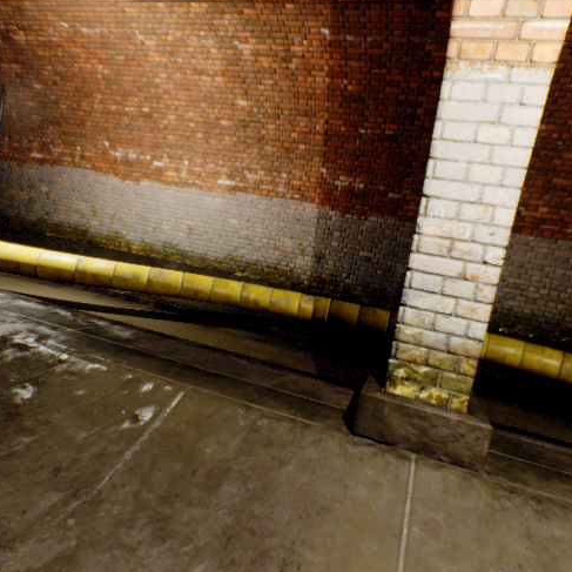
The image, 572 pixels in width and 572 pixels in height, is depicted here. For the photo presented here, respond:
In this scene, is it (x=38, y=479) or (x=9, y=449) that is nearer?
(x=38, y=479)

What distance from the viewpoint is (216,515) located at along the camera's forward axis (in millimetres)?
1518

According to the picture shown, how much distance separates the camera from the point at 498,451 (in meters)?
1.96

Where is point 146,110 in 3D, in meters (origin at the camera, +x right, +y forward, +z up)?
(-2.83, 8.02, 3.59)

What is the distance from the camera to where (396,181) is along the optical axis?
658 centimetres

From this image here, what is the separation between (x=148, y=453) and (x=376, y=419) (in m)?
1.10

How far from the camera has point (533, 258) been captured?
593cm

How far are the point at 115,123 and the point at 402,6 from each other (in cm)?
624

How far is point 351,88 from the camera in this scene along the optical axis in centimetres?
623

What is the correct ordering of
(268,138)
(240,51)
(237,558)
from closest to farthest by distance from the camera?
(237,558), (240,51), (268,138)

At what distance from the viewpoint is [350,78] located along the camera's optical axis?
6120mm

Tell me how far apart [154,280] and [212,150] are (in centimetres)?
332

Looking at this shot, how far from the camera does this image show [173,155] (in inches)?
319

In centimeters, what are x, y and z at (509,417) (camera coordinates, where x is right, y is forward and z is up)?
(249, 398, -146)

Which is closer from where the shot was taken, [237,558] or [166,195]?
[237,558]

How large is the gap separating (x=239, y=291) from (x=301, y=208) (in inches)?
89.1

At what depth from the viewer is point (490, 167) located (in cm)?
173

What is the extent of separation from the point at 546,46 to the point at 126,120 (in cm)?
842

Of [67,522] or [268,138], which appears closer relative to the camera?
[67,522]

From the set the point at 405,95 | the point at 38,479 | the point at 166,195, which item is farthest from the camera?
the point at 166,195

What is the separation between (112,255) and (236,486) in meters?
8.02

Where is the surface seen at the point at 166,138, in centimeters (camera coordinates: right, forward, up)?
(-245, 808, 307)

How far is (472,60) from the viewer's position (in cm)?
174
